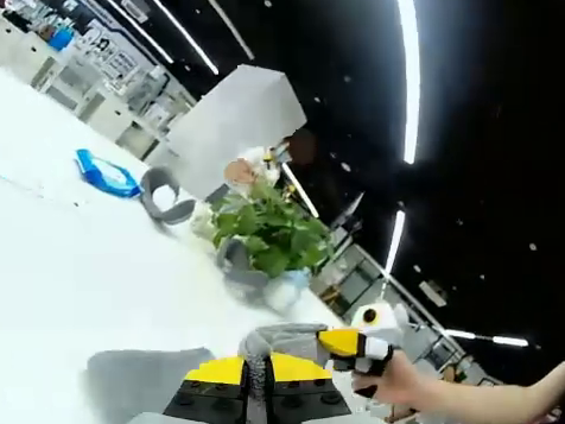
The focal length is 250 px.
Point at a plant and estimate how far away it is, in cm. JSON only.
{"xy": [284, 239], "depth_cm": 69.1}
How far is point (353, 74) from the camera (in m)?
2.29
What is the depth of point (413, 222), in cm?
380.0
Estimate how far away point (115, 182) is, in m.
0.48
